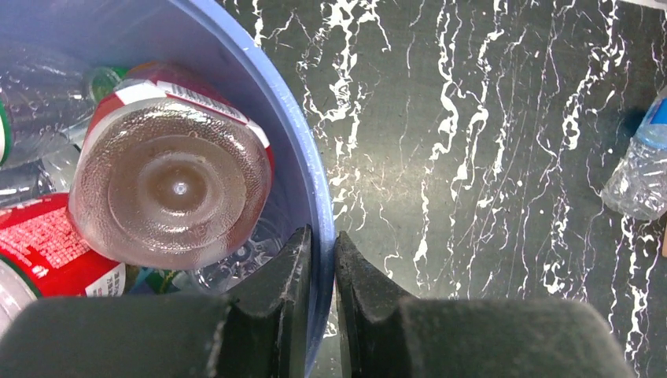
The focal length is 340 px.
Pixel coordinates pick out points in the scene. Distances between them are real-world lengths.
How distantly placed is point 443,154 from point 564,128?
170 mm

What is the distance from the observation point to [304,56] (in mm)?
395

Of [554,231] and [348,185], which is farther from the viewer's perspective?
[554,231]

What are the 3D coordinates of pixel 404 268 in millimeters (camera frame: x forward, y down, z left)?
(421, 94, -96)

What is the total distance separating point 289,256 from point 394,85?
350mm

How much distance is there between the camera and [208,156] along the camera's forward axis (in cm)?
11.8

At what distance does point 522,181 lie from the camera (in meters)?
0.434

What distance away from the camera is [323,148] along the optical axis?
403 mm

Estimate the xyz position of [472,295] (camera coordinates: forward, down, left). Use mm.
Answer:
(433, 132, -185)

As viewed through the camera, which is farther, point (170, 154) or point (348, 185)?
point (348, 185)

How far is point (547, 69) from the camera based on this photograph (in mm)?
431

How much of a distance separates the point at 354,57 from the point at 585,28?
0.309 meters

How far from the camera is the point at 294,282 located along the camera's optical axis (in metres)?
0.088

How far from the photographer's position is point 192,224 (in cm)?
12.4

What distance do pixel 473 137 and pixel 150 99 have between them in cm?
39.9

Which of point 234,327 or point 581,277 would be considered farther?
point 581,277

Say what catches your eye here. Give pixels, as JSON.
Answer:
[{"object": "bin", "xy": [303, 168]}]

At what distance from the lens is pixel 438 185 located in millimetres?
421
